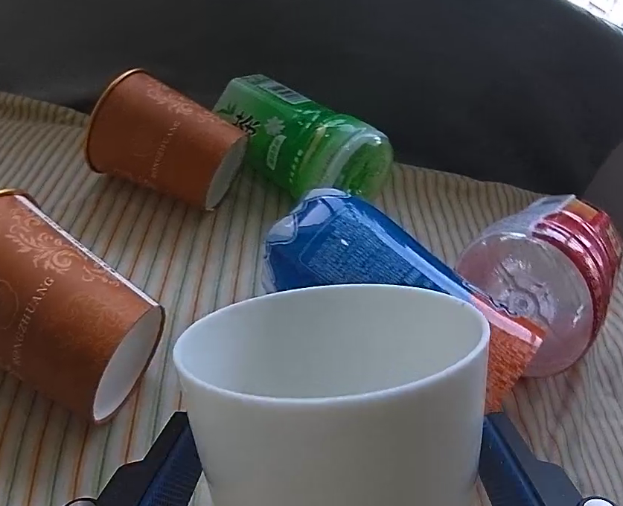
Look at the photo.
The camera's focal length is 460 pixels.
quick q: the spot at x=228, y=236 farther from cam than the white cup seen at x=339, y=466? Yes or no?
Yes.

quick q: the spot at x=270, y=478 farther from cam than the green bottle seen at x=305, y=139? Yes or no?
No.

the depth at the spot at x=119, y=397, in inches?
Estimated at 7 inches.

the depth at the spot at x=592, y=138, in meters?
0.41 meters or so.

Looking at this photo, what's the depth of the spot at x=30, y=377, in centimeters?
Maybe 14 centimeters.

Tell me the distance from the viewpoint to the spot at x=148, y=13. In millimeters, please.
That's 327 millimeters.

